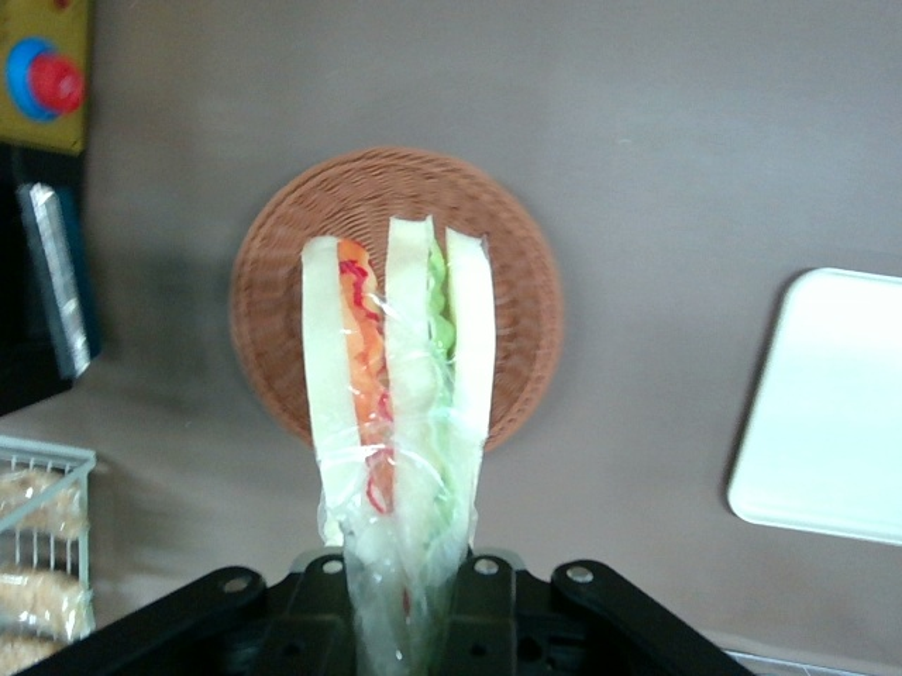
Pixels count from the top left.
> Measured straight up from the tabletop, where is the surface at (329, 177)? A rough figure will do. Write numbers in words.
Four centimetres
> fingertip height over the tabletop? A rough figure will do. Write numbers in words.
Thirty-eight centimetres
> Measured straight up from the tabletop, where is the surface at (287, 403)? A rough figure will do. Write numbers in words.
Four centimetres
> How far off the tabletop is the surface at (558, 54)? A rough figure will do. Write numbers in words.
Zero centimetres
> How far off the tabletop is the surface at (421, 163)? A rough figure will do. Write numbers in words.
Four centimetres
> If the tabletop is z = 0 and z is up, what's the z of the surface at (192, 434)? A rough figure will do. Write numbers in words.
Zero centimetres
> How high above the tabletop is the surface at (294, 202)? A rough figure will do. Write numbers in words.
Three centimetres
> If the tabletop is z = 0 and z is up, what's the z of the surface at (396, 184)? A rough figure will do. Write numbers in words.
Two centimetres
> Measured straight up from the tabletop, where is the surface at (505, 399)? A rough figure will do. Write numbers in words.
Four centimetres
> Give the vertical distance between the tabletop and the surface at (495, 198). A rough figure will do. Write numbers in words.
Four centimetres
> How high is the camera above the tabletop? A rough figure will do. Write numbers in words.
Fifty-two centimetres
